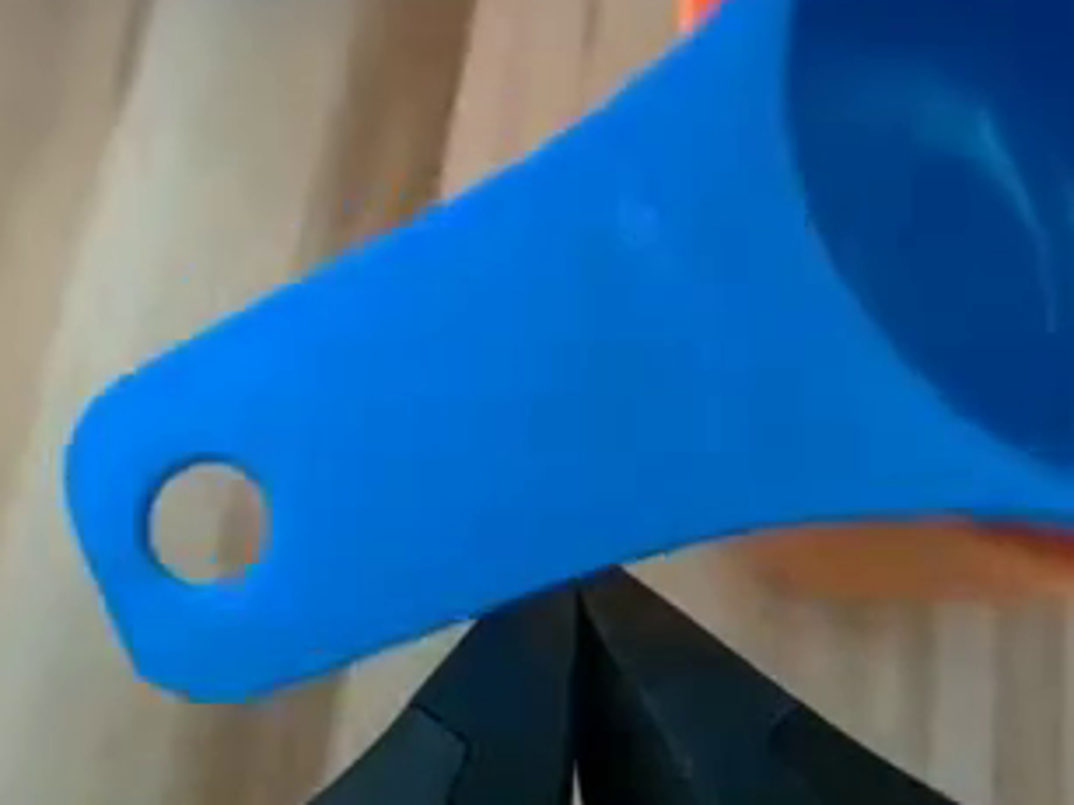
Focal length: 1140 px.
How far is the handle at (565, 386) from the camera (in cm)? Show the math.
True size ~ 6.0 cm
Opposite edges: (110, 602), (825, 264)
Apparent size = sqrt((825 - 110)**2 + (602 - 264)**2) = 791 px
Depth = focal length * true size / apparent size = 1140 * 6.0 / 791 = 8.6 cm
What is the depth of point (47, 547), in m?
0.14
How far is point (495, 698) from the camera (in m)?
0.07
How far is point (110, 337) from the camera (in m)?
0.14
